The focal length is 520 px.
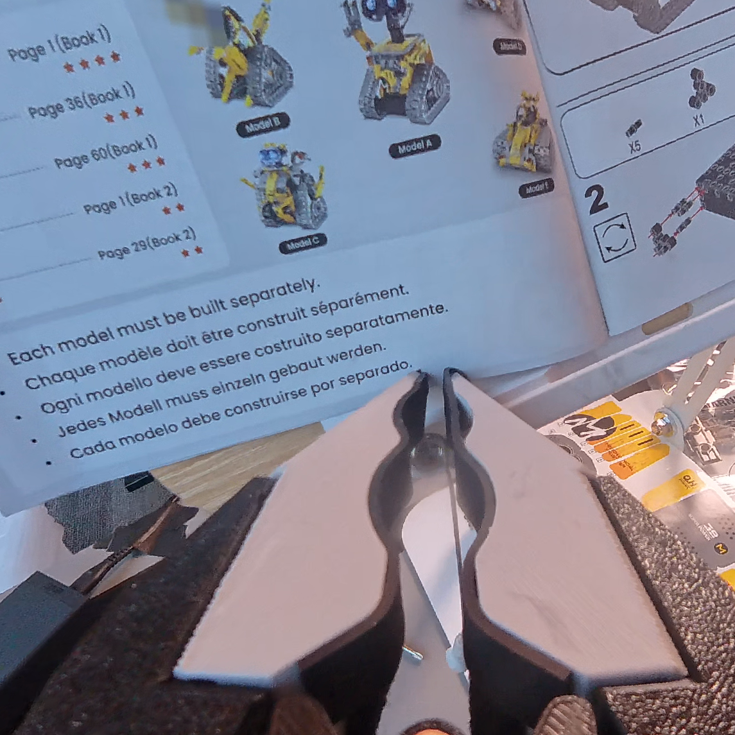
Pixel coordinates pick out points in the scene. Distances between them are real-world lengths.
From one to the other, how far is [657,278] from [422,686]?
8.66 inches

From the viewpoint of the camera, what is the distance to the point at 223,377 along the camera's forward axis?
0.14 meters

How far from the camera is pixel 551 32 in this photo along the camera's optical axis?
148mm

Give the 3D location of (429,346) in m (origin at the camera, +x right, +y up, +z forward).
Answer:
(0.018, 0.004, 0.145)

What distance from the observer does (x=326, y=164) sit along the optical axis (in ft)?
0.45

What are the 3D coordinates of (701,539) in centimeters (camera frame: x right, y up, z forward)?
(17.9, -9.2, 24.2)

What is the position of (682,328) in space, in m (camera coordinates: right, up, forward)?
(0.096, 0.011, 0.147)

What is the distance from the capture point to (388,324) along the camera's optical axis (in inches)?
5.66

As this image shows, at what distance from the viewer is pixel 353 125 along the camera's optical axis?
0.14 meters

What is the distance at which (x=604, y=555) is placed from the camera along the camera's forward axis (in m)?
0.07

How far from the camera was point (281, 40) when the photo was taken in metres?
0.13

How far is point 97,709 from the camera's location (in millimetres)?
61

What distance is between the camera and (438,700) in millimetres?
235

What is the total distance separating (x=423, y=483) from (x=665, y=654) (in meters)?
0.30
